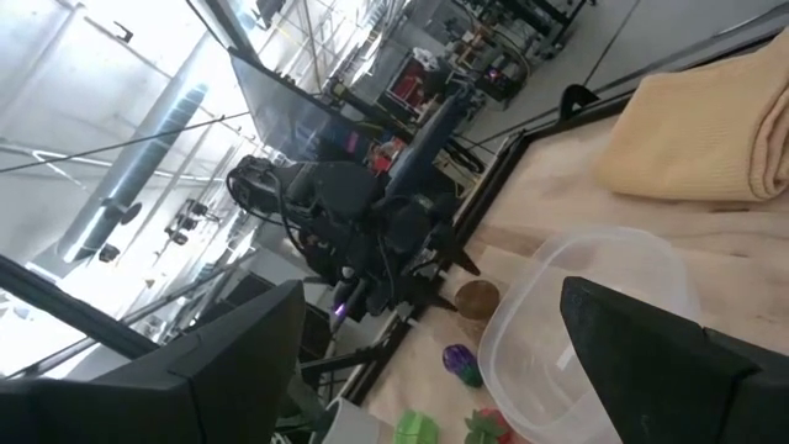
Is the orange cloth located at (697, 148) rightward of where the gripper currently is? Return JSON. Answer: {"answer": true}
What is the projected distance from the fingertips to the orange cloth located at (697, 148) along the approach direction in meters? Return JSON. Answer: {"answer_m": 0.229}
